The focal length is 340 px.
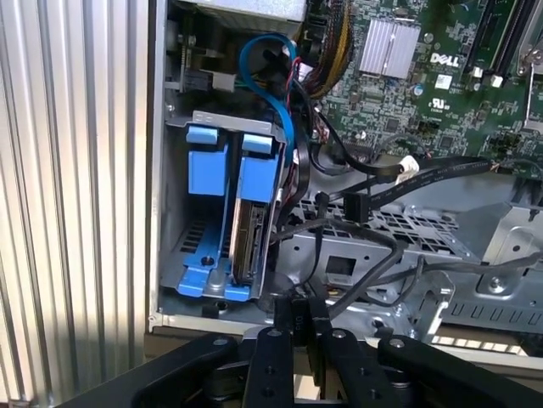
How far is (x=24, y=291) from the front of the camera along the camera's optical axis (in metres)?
0.41

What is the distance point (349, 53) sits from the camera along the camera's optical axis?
0.755 feet

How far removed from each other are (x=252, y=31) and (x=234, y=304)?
0.617 feet

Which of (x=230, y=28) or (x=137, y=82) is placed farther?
(x=137, y=82)

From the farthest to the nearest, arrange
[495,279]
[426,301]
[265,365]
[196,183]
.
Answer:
[495,279]
[426,301]
[196,183]
[265,365]

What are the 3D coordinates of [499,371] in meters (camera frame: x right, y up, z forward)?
(0.163, -0.117, 0.237)

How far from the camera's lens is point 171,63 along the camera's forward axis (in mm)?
183

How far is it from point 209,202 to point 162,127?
0.17 m

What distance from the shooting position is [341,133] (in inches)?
12.67

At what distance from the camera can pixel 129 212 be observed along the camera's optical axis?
1.236 feet

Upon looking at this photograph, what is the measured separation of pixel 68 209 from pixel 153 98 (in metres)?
0.27

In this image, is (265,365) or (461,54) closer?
(265,365)

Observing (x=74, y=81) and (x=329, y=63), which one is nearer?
(x=329, y=63)

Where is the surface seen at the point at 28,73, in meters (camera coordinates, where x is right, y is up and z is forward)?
(-0.235, 0.129, 0.319)

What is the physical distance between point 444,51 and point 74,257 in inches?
17.59

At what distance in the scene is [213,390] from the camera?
100 millimetres

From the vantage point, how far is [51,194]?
1.202ft

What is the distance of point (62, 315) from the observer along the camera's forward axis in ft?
1.40

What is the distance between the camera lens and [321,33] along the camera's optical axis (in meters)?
0.27

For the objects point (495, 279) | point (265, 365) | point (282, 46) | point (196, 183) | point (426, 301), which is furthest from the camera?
point (495, 279)

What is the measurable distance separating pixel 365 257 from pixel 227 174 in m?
0.15

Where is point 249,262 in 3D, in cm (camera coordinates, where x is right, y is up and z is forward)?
(-1.6, -3.7, 22.8)

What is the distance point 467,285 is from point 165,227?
261 millimetres
